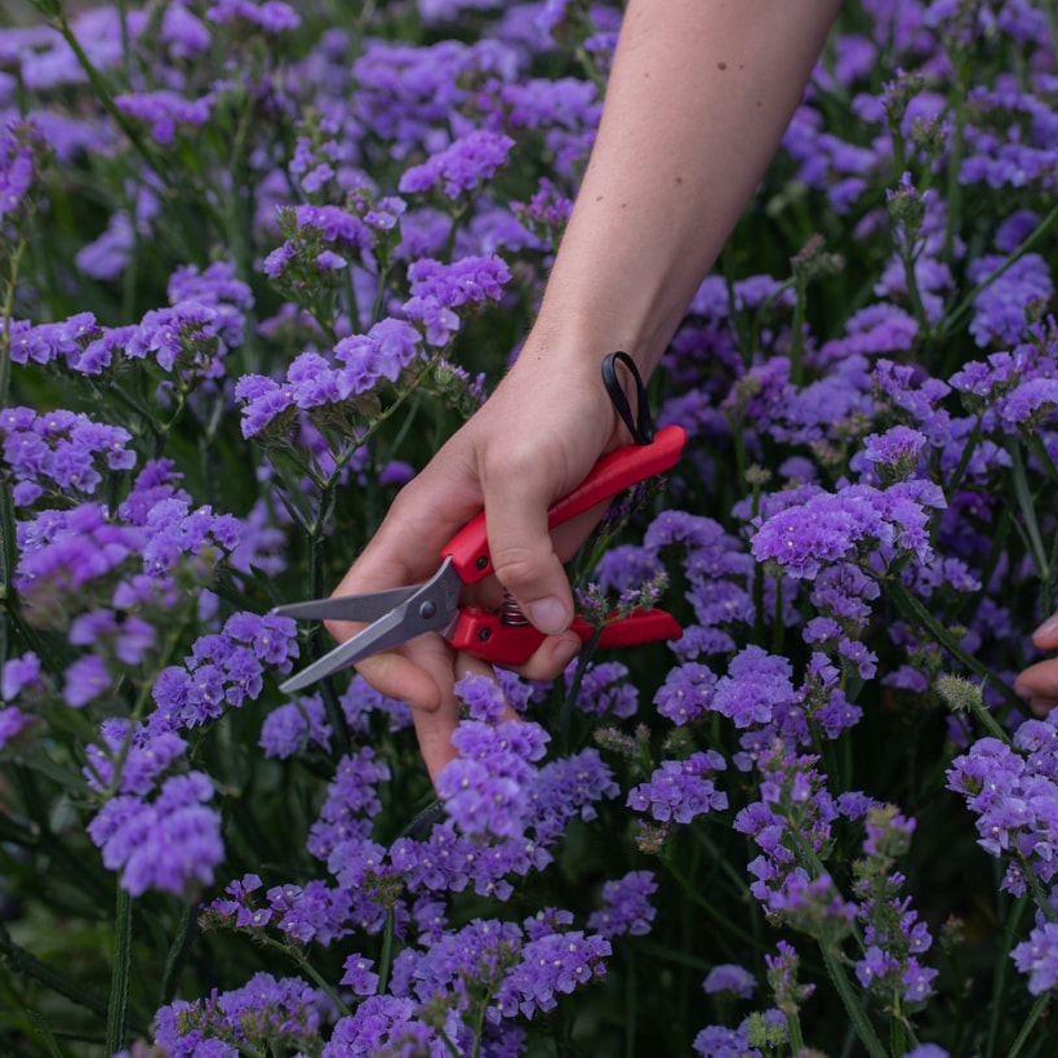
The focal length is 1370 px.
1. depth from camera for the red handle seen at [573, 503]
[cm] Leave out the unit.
53.4
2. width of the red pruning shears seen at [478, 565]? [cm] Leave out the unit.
5.4
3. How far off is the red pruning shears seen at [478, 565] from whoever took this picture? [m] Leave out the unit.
0.523
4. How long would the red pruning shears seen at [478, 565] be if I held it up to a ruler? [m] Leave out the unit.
0.179
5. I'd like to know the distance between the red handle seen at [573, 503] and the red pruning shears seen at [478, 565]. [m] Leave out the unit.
0.044
